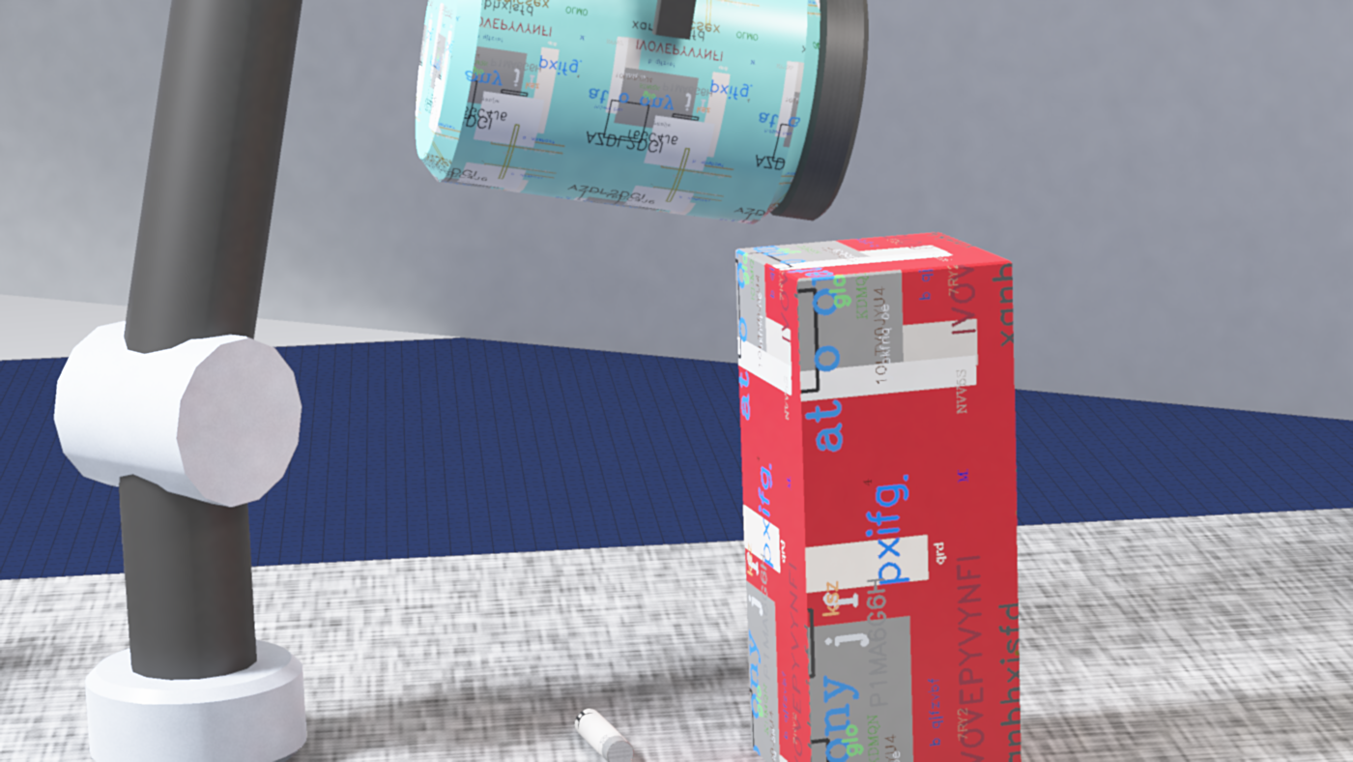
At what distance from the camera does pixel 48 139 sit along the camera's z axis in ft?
21.07

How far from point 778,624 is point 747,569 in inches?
1.47

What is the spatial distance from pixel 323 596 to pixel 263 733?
0.846 ft

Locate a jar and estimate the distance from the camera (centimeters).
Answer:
(646,102), 106.1 centimeters

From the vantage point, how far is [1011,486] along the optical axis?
4.252 feet

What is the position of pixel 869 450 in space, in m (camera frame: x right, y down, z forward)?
(0.066, 0.024, 1.278)

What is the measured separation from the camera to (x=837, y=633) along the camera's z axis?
1287mm

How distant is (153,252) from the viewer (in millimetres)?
1341

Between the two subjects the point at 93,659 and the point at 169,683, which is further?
the point at 93,659

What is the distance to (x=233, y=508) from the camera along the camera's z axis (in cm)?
135.3

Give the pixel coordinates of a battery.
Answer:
(603, 737)

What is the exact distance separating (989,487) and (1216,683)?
18.4 centimetres

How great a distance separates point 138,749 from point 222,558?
0.248 ft

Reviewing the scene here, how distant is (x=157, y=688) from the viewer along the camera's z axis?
1.34 m

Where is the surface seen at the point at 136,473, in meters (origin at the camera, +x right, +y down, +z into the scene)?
(-0.195, 0.033, 1.342)

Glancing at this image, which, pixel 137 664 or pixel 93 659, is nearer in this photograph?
pixel 137 664

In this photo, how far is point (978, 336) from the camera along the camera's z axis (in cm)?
128.2

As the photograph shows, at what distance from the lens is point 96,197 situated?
6.38 m

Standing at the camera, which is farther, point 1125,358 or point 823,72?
point 1125,358
